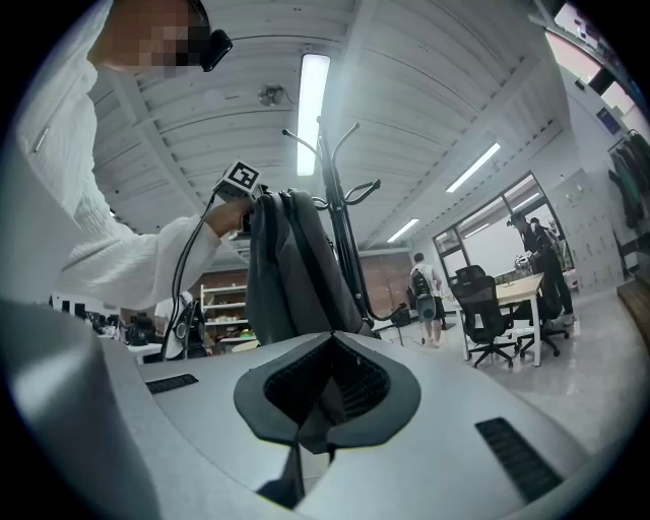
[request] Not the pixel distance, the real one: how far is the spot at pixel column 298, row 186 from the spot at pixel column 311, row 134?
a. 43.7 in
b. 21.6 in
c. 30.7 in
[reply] a.
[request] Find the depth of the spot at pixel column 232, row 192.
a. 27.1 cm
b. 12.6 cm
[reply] a.
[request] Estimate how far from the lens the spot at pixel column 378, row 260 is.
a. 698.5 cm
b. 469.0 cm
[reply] b.
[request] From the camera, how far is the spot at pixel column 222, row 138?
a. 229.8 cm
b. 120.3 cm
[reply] b.
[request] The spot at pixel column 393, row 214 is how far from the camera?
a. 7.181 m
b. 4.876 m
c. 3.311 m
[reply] c.
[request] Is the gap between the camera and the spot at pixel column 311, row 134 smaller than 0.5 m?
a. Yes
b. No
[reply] b.
